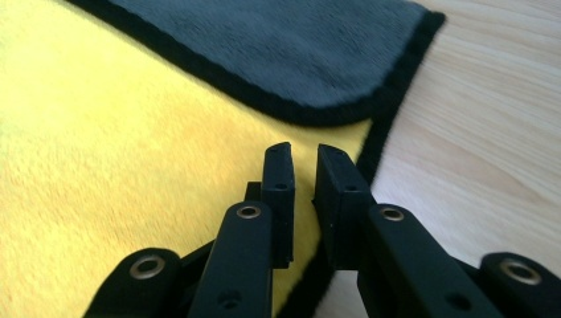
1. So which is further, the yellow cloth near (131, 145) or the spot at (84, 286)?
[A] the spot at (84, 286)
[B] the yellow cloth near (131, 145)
[B]
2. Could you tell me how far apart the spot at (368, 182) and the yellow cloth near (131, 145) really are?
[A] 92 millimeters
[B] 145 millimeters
[A]
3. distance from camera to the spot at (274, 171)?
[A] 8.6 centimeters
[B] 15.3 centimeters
[A]
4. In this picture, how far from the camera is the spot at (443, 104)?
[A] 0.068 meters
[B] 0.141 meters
[B]
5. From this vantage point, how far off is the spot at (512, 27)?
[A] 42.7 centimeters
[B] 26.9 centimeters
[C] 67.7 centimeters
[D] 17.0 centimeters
[D]
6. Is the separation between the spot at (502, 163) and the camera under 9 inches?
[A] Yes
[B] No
[A]
